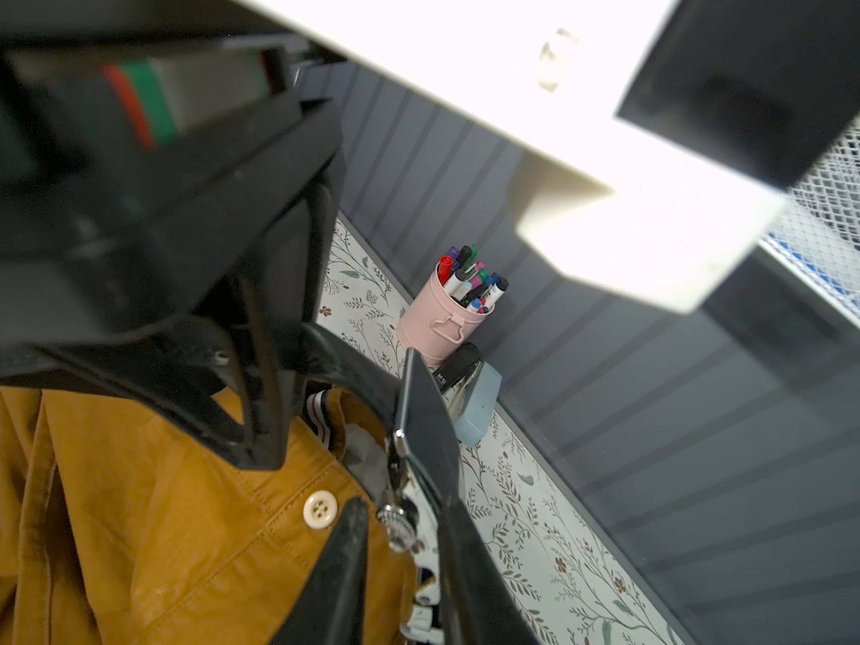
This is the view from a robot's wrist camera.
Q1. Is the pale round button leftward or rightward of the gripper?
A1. left

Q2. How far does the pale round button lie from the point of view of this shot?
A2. 6.7 inches

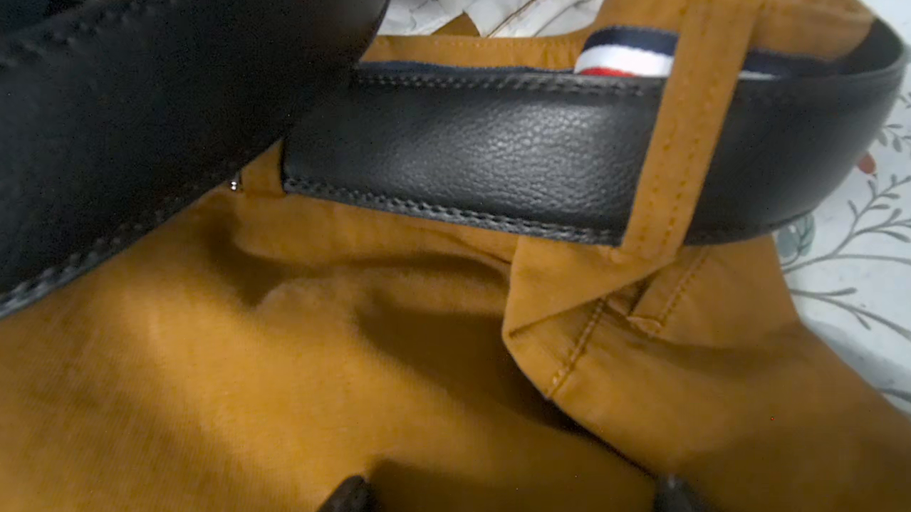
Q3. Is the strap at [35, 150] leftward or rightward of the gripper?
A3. left

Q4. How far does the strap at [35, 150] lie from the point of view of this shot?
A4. 2.5 inches

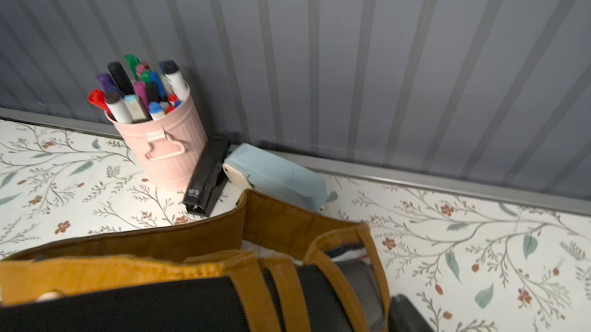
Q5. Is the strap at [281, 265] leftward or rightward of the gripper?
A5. left

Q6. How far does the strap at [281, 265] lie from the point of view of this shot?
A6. 3.3 inches

